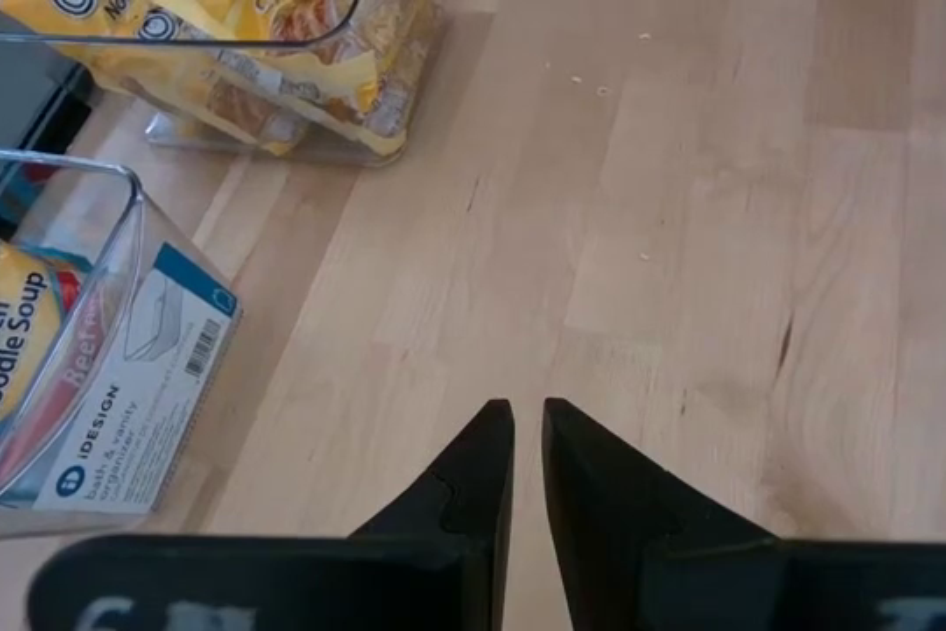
[request] In this picture, the blue-packet bin located at (11, 370) is left of the gripper or right?
[reply] Left
[request] Relative to the gripper, where exactly is the yellow-packet bin located at (237, 60): left/right, above/below, ahead/behind?
[reply] Left: 0.126 m, then up: 0.082 m, then forward: 0.209 m
[request] How far forward must the end effector still travel before its fingertips draw even with the blue-packet bin located at (11, 370)?
[reply] 0.121 m
